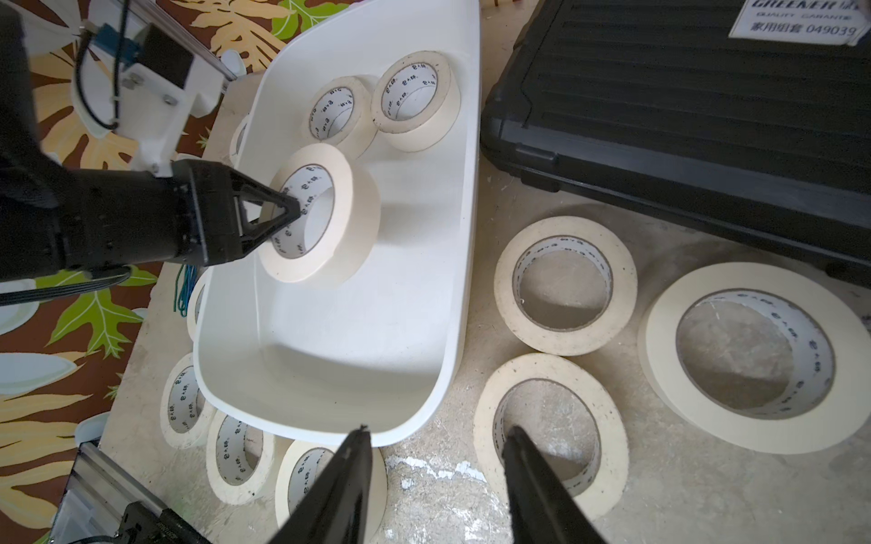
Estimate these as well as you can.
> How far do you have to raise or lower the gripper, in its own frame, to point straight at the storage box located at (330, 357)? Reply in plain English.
The up/down offset of the storage box located at (330, 357) from the tool axis, in the end effector's frame, is 17.1 centimetres down.
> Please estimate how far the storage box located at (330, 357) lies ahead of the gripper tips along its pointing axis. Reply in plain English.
The storage box located at (330, 357) lies ahead of the gripper tips, along the gripper axis, by 23.1 centimetres.
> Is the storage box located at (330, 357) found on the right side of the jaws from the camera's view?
no
